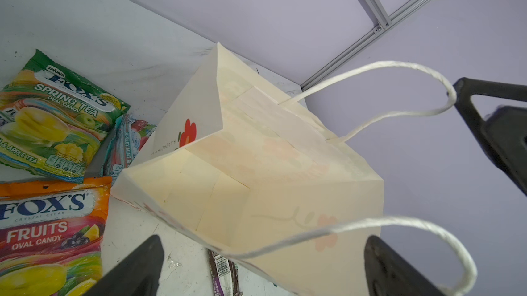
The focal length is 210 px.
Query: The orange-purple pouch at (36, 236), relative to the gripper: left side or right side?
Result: left
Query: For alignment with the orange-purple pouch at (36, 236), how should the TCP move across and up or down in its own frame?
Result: 24.3 cm left, 10.7 cm down
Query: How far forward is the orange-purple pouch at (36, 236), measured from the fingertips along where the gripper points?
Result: 9.2 cm
